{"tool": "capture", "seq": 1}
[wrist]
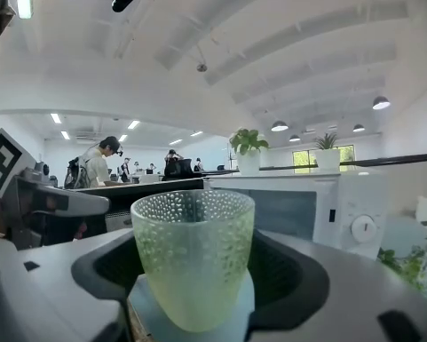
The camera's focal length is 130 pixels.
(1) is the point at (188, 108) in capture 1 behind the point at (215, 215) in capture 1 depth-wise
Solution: yep
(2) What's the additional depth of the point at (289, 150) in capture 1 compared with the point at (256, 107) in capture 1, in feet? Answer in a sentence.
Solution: Relative to the point at (256, 107) in capture 1, the point at (289, 150) in capture 1 is further back by 3.4 ft.
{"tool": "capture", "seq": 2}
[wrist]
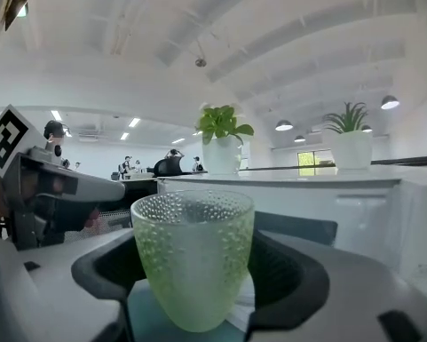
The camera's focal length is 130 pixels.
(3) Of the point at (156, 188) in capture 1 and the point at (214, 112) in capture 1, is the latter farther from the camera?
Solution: yep
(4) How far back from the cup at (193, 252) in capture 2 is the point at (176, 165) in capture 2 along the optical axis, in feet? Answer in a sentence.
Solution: The point at (176, 165) in capture 2 is more remote from the camera than the cup at (193, 252) in capture 2 by 3.2 ft.
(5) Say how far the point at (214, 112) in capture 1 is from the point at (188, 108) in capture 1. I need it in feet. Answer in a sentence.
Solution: The distance separating the point at (214, 112) in capture 1 and the point at (188, 108) in capture 1 is roughly 3.4 ft.
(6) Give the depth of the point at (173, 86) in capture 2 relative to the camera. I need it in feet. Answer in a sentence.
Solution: In camera coordinates, the point at (173, 86) in capture 2 has a depth of 9.6 ft.
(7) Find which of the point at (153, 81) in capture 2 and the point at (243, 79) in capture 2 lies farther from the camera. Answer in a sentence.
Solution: Depth comparison of the point at (153, 81) in capture 2 and the point at (243, 79) in capture 2: the farther is the point at (243, 79) in capture 2.
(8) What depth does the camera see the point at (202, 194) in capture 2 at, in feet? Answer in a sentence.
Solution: Looking through the camera, the point at (202, 194) in capture 2 is about 0.4 ft away.
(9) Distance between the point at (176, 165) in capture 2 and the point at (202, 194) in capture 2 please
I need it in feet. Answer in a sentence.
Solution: A string stretched from the point at (176, 165) in capture 2 to the point at (202, 194) in capture 2 would measure 3.2 ft.
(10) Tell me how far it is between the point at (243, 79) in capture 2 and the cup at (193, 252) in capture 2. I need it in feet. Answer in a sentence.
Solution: The Euclidean distance from the point at (243, 79) in capture 2 to the cup at (193, 252) in capture 2 measures 14.4 ft.
